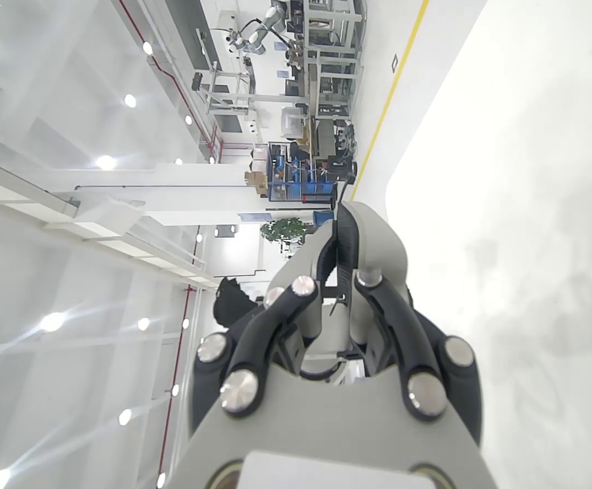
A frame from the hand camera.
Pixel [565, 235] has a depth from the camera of 0.19 m.
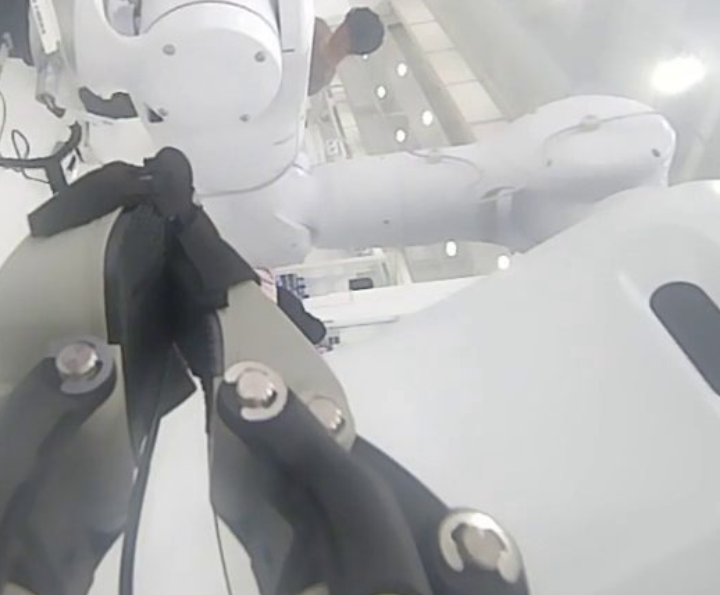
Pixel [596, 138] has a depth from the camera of 0.55 m.
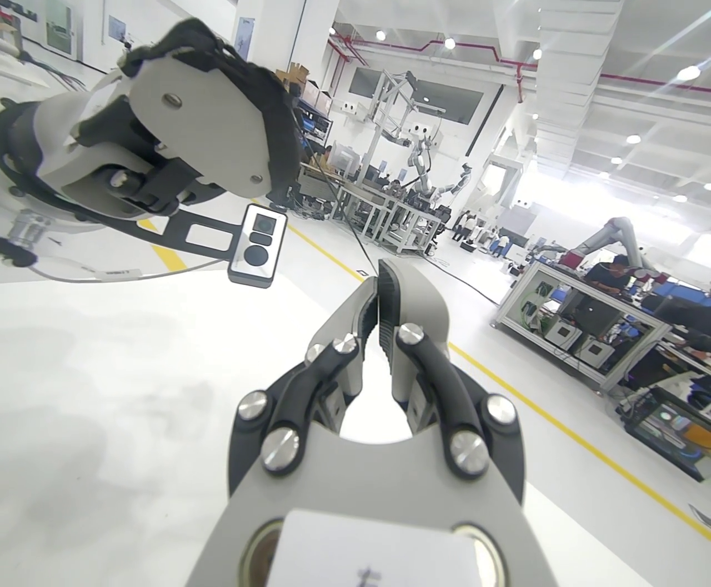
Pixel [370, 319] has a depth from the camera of 0.11 m.
